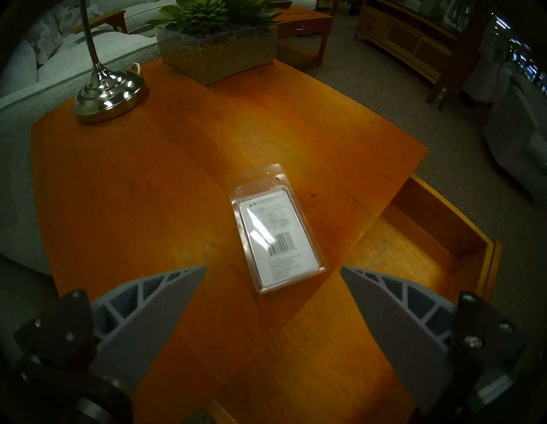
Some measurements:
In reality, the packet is 74 millimetres wide.
